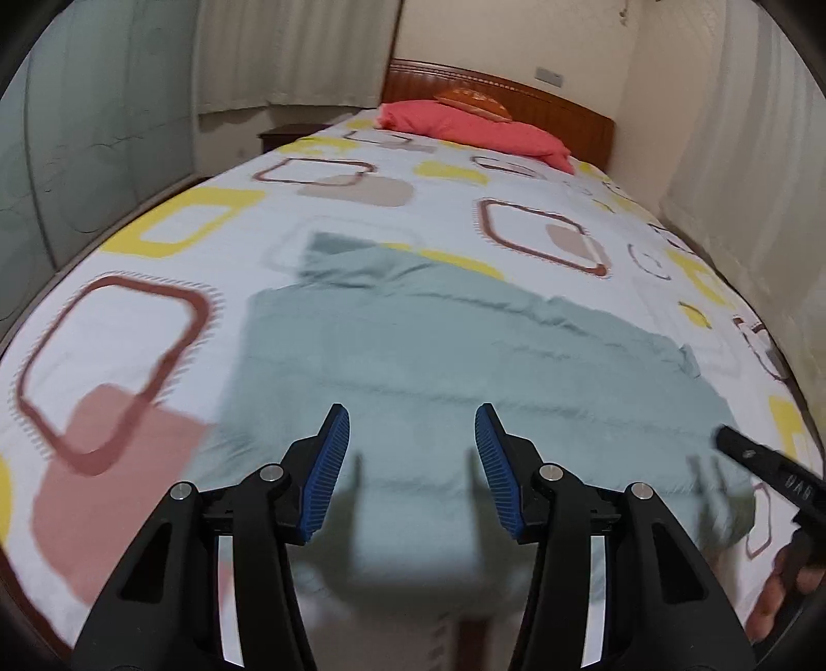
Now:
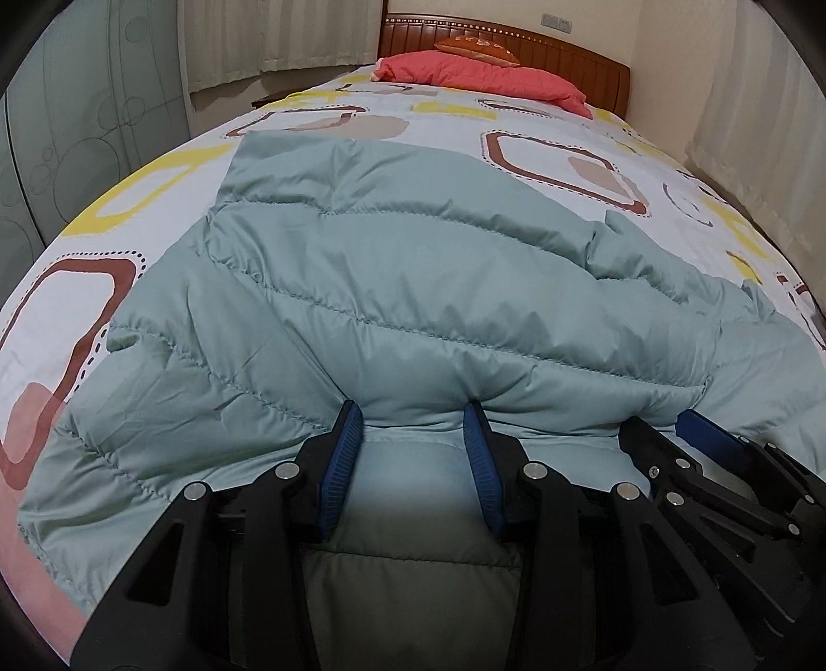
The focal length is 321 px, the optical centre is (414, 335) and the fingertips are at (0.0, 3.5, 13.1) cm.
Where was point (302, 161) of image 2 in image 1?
[362, 260]
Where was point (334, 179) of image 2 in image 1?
[385, 275]
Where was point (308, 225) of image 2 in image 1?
[364, 303]
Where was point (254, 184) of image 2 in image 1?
[328, 273]
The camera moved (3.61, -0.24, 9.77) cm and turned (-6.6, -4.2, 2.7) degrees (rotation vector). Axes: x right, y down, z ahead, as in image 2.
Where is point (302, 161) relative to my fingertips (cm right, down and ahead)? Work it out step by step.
Same point in image 1: (362, 260)
Lens distortion: too large to triangulate
Depth: about 14.1 cm
Right of the camera: about -5.8 cm
Down from the camera: about -9.0 cm
Offset = (right, down, depth) - fingertips = (-5.8, -9.0, 14.1) - (0.0, 3.5, 13.1) = (-5.8, -12.5, 1.0) cm
Between the fingers? no
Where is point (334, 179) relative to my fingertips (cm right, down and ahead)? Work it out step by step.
Same point in image 1: (385, 275)
Lens distortion: too large to triangulate
Depth: about 14.0 cm
Right of the camera: about -3.9 cm
Down from the camera: about -7.6 cm
Offset = (right, down, depth) - fingertips = (-3.9, -7.6, 14.0) - (0.0, 3.5, 13.1) = (-3.9, -11.1, 0.9) cm
Between the fingers? no
